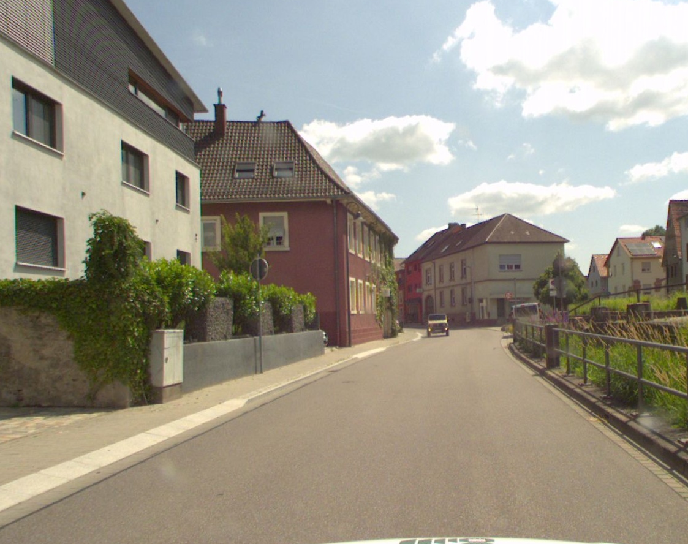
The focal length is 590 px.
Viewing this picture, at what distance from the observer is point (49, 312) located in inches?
415

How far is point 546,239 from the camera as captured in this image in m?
61.3

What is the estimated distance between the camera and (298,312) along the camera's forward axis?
21.5 metres

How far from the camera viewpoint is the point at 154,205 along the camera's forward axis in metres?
21.2

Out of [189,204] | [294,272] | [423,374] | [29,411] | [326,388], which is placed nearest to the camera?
[29,411]

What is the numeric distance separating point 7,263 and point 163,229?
797 cm

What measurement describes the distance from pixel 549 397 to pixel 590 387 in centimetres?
91

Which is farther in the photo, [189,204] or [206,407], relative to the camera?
[189,204]

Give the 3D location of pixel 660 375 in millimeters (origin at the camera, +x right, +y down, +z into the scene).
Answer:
(4370, 1402, 7519)

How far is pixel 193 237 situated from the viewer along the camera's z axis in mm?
24552

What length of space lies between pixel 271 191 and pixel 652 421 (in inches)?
988

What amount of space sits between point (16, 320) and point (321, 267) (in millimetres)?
19786

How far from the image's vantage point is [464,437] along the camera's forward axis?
7.06 metres

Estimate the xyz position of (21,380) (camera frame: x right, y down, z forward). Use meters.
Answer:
(-5.05, 1.76, 10.44)

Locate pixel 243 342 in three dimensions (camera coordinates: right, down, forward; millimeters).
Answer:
(-2399, 1789, 15619)

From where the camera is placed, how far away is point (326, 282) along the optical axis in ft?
97.5

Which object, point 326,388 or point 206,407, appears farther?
point 326,388

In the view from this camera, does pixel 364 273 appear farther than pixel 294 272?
Yes

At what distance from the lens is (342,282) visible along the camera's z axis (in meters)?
29.7

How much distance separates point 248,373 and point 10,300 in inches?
254

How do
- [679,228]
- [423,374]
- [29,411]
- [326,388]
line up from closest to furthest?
[29,411]
[326,388]
[423,374]
[679,228]

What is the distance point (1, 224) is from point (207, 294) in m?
4.52

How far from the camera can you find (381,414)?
8.95 meters
